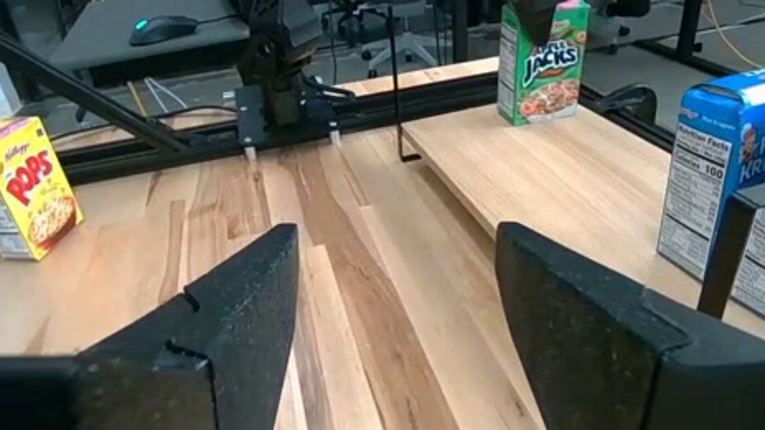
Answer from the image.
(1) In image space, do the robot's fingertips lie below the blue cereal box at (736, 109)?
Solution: yes
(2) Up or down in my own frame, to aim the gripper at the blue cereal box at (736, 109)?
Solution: down
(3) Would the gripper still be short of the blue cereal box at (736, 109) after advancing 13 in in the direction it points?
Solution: no
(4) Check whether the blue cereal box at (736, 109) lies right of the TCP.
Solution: yes
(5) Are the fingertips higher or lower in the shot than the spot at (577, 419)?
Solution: higher
